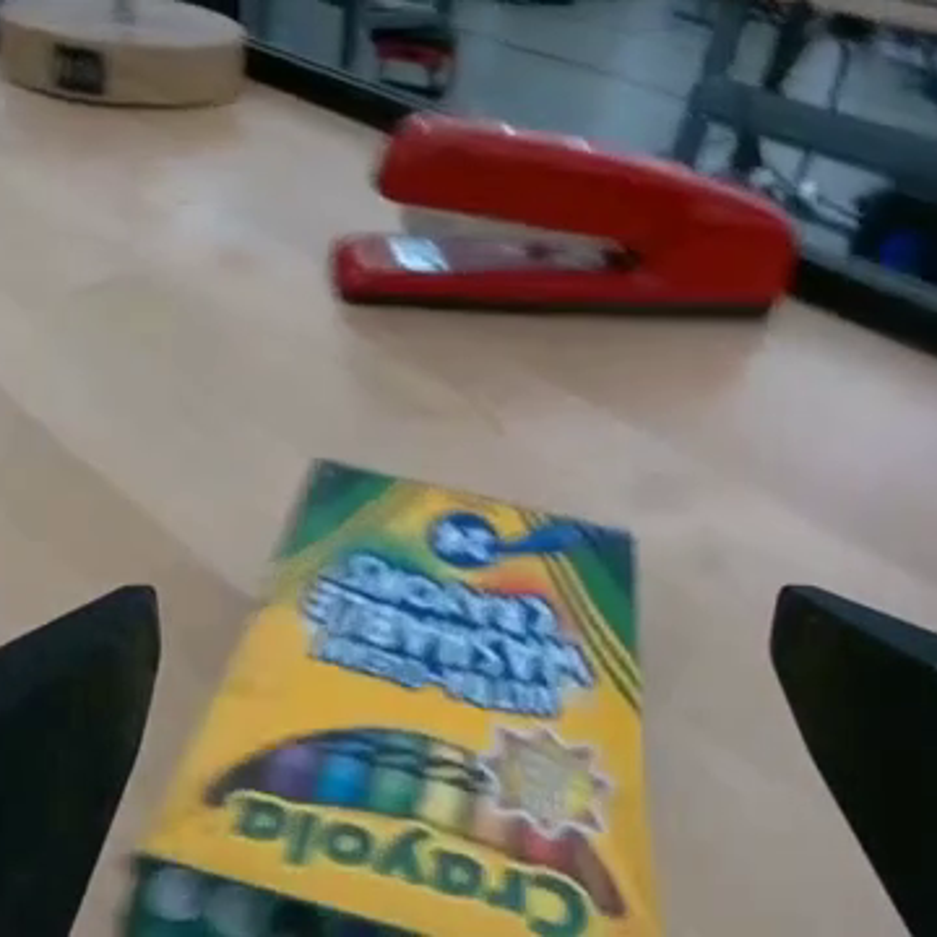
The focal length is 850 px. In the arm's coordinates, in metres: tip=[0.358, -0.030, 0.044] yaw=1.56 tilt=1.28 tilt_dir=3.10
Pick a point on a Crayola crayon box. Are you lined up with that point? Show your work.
Crayola crayon box: pixel (420, 701)
Going straight down, the gripper lands at: (428, 768)
Gap right in the image ≈ -0.001 m
Gap up in the image ≈ 0.013 m
Image right, in the arm's axes = (cos(yaw), sin(yaw)) = (cos(1.56), sin(1.56)) = (0.011, 1.000)
Image up, in the arm's axes = (-sin(yaw), cos(yaw)) = (-1.000, 0.011)
Move = gap right · image right + gap up · image up = -0.001 · (0.011, 1.000) + 0.013 · (-1.000, 0.011) = (-0.013, -0.001) m
New position = tip + move = (0.358, -0.030) + (-0.013, -0.001) = (0.345, -0.031) m
Distance to move = √((-0.013)² + (-0.001)²) = 0.013 m
Lined up (within 0.02 m)? 0.013 < 0.02, so yes
